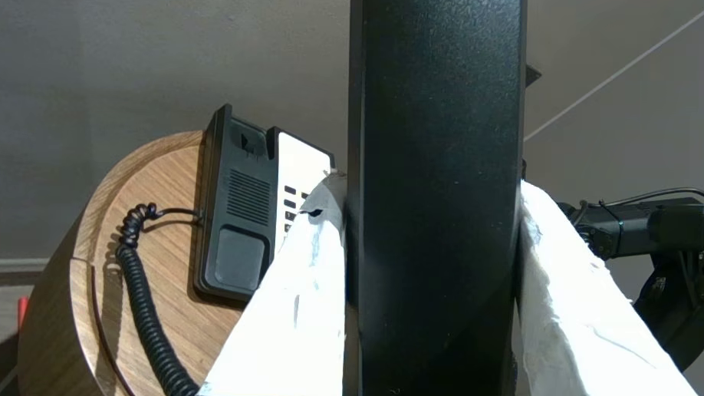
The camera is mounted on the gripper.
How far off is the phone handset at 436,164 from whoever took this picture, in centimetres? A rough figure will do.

12 cm

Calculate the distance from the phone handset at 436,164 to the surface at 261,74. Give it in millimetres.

570 mm

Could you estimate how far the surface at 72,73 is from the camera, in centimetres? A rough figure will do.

54 cm

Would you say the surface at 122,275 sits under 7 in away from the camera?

no

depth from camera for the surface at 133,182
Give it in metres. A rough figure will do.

0.49 m

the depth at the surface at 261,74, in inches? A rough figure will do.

26 in

